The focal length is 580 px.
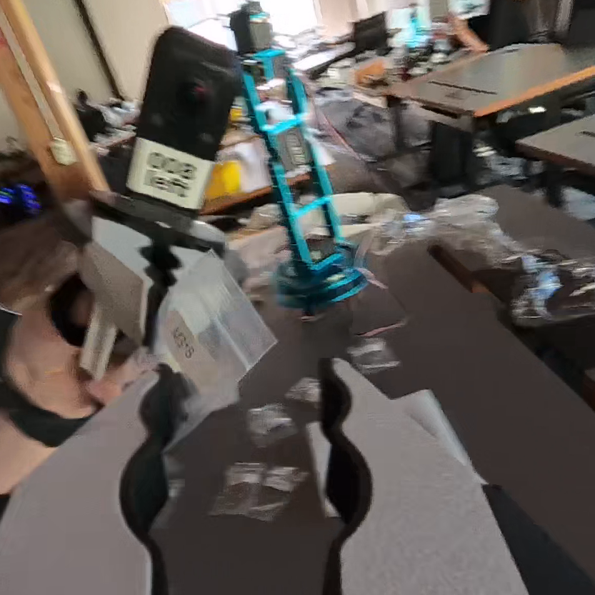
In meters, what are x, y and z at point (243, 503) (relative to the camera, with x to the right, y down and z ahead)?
(-0.048, 0.183, 0.476)

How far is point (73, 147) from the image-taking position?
3750 mm

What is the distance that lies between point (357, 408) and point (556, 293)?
0.584 metres

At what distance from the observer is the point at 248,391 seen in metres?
0.643

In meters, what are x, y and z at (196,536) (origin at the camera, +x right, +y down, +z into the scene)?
(-0.086, 0.204, 0.452)

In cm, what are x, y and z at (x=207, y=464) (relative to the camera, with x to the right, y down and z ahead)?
(-9.0, 16.8, 54.2)

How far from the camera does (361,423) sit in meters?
0.108

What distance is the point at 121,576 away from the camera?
0.231 feet

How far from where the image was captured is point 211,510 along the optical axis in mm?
478

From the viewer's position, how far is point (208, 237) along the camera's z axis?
304mm

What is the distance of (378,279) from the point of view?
0.812 meters

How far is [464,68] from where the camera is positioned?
12.470 ft

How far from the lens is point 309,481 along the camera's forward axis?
0.481 meters

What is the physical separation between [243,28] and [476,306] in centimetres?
37.4
